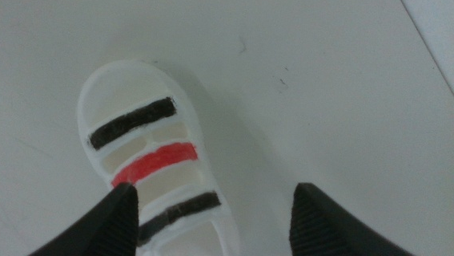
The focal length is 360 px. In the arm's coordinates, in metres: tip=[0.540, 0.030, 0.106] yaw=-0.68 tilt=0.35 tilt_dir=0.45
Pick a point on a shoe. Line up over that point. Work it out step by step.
Shoe: pixel (151, 160)
Where the gripper would land: (190, 167)
Offset right in the image: about -0.020 m
Offset up in the image: about 0.006 m
Image right, in the arm's axes = (cos(yaw), sin(yaw)) = (cos(-0.68), sin(-0.68)) = (0.778, -0.629)
Image up, in the arm's axes = (-sin(yaw), cos(yaw)) = (0.629, 0.778)
Move = offset right * image right + offset up * image up = -0.020 * (0.778, -0.629) + 0.006 * (0.629, 0.778) = (-0.012, 0.017) m
New position = tip + move = (0.540, 0.030) + (-0.012, 0.017) = (0.528, 0.047) m
Length of the move = sqrt((-0.012)^2 + 0.017^2) = 0.021 m
Lined up to begin with (within 0.02 m)? 0.021 >= 0.02, so no
